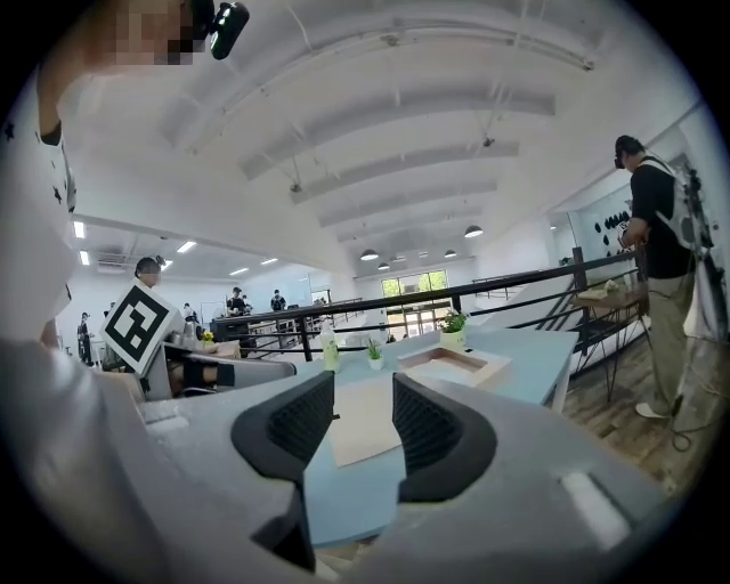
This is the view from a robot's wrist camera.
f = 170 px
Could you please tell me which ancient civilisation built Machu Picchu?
The Inca
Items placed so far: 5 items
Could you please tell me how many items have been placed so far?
5 items
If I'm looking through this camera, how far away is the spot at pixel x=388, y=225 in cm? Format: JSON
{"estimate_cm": 562}
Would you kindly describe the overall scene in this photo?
The photo shows a bright indoor space with a high, curved white ceiling, seen through a wide-angle lens with a gripper in the foreground. A table with small potted plants and a shallow open tray-like item stands by a dark railing. Several people are around the room, including one standing on the right.
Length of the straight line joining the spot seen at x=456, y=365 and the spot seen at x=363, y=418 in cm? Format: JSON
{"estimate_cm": 38}
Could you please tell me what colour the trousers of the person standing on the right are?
The trousers are beige.
